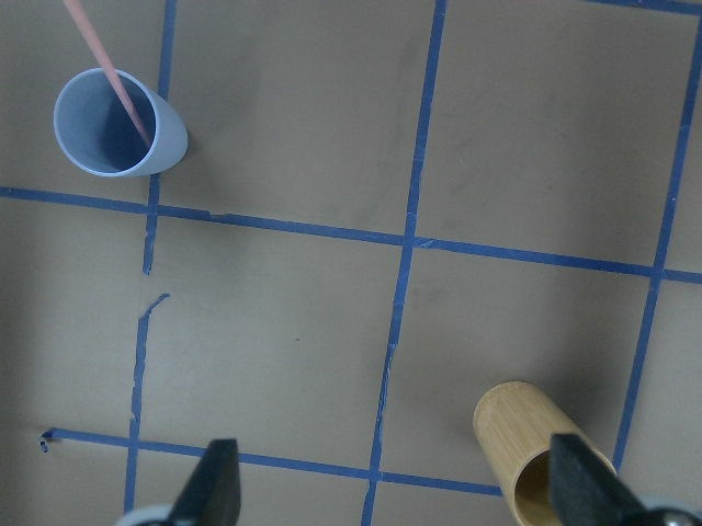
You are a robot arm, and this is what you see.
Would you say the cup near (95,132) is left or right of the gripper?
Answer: Left
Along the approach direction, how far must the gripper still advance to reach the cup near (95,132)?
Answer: 10.9 inches
